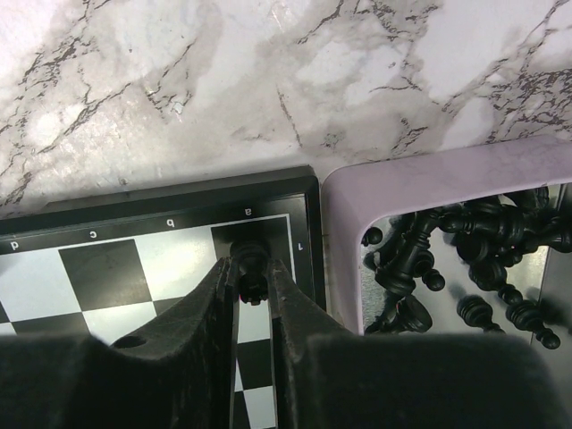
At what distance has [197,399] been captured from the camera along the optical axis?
6.5cm

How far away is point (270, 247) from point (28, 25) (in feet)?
0.406

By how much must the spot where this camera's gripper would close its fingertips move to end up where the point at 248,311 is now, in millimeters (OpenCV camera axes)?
(-5, 25, 30)

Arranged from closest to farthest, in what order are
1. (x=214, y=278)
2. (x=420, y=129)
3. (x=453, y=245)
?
(x=214, y=278), (x=420, y=129), (x=453, y=245)

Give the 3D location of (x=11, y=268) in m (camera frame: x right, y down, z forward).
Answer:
(-0.114, 0.022, 0.154)

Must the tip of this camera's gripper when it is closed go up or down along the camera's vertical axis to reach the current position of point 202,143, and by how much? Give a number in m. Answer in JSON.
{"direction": "up", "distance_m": 0.049}

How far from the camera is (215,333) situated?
87 mm

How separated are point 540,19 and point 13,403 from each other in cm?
20.2

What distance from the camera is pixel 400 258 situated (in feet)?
0.595

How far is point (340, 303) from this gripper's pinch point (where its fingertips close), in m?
0.051

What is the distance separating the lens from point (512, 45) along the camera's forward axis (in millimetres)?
162

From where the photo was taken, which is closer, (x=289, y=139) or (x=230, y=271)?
(x=230, y=271)

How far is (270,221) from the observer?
0.530 ft

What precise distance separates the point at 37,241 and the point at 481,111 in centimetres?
19.4

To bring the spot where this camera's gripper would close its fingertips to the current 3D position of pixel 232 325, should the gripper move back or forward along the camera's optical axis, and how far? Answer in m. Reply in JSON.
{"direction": "back", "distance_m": 0.030}

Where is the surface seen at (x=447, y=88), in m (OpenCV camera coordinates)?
(0.067, -0.053, 0.166)

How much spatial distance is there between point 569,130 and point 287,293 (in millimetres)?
161

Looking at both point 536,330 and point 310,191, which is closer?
point 310,191

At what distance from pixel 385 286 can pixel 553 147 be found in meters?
0.090

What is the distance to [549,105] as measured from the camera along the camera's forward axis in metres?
0.175

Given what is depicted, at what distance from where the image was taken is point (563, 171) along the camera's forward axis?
5.46 inches

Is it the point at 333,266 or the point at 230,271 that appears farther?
the point at 333,266

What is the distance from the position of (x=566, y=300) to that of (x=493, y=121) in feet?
0.332

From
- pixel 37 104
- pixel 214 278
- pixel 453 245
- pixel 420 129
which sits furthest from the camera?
pixel 453 245

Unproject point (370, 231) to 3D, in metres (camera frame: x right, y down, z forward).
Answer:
(0.037, 0.008, 0.175)

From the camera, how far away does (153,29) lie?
0.464 feet

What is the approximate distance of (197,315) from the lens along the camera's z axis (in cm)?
8.9
